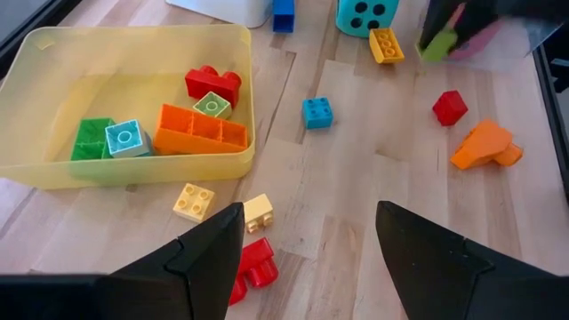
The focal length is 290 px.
The span of the blue block at 316,110 from edge to edge is 0.036m.
In the real scene, the red block at 449,108 and the pale yellow block at 194,204 are separated by 0.326m, point to point.
The physical width of the pale yellow block at 194,204 comes out to 0.034m.
Along the camera's viewing axis, the blue block at 316,110 is 0.355m out.
